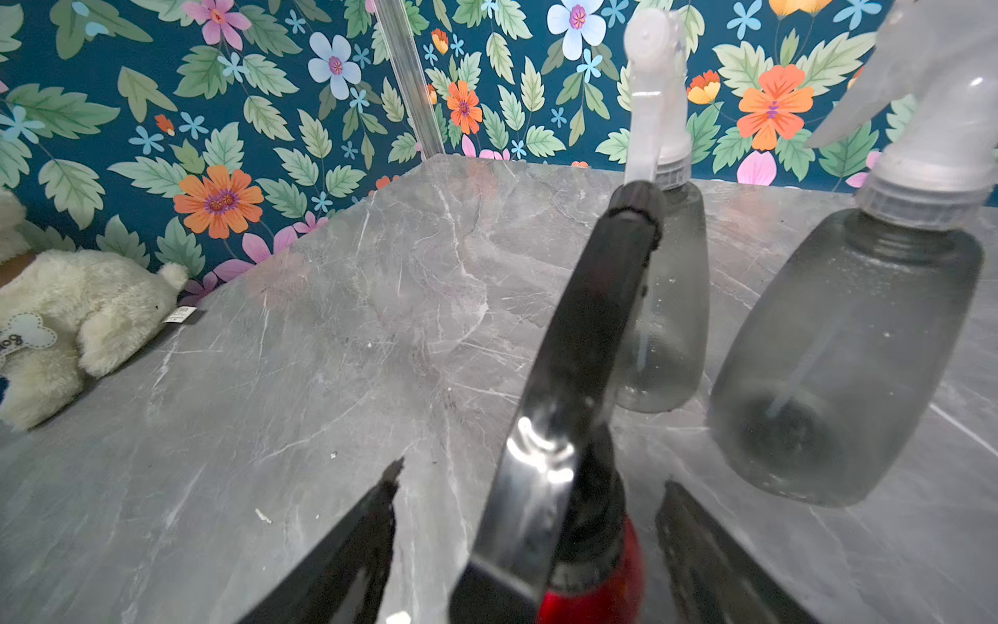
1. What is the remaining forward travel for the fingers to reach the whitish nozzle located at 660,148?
~8.7 centimeters.
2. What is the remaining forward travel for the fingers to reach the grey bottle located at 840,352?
~6.1 centimeters.
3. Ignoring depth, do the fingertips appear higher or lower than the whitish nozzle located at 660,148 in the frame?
Lower.
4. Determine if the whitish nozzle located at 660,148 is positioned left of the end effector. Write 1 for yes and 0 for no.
0
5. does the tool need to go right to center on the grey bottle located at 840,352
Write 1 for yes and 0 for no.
1
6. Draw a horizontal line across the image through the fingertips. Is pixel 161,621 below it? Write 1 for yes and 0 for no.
1.
